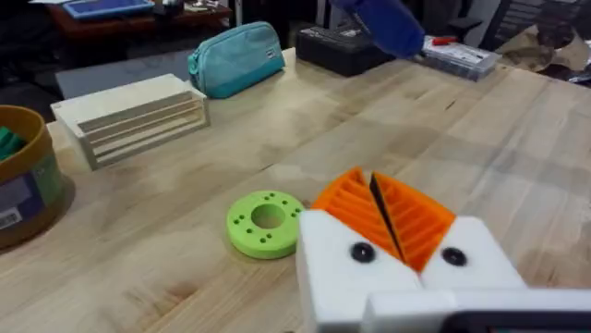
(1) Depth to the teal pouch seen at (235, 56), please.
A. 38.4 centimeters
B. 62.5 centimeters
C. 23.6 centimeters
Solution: B
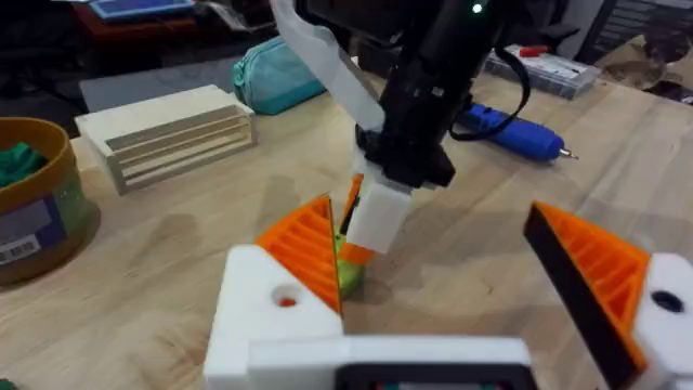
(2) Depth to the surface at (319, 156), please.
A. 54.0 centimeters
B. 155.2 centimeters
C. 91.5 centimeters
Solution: A
